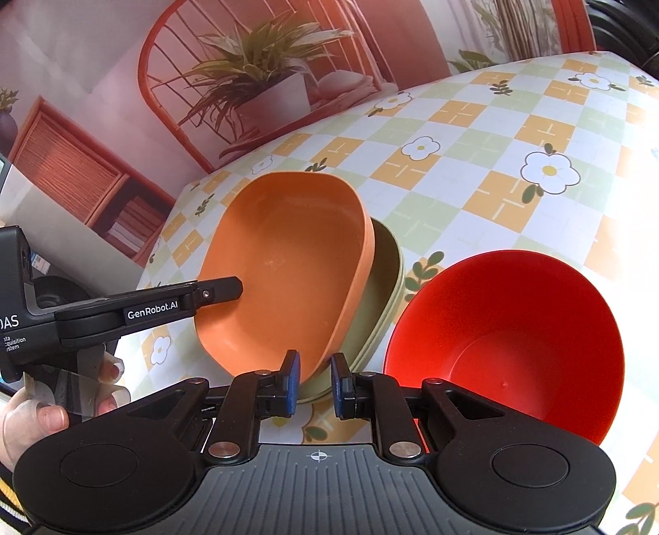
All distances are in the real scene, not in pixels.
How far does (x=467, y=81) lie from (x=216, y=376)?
1.575 feet

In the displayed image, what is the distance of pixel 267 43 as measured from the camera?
394 mm

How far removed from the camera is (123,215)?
2.045ft

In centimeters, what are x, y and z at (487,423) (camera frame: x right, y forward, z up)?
(4.2, 6.0, -3.3)

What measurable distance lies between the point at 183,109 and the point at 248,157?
0.568ft

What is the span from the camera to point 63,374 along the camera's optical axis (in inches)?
5.41

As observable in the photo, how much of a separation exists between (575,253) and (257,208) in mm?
234

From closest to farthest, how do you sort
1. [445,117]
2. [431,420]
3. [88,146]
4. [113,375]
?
1. [431,420]
2. [113,375]
3. [445,117]
4. [88,146]

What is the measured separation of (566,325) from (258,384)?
5.87 inches

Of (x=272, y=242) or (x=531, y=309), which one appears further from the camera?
(x=272, y=242)

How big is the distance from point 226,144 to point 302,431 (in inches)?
22.20

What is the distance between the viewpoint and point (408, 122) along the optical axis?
1.063 feet

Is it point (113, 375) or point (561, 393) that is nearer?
point (561, 393)

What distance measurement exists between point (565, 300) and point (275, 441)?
0.688ft

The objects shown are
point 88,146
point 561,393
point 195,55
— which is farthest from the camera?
point 88,146

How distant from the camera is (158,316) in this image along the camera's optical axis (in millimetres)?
159

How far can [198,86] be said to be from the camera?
1.436 feet

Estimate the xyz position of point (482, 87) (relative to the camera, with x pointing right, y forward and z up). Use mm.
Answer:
(218, 293, 259)

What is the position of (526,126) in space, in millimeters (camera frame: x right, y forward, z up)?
(219, 229, 166)

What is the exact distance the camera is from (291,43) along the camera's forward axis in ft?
1.313

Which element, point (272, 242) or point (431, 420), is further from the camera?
point (272, 242)

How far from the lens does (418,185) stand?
26.5 cm

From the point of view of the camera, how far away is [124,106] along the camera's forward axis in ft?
1.382
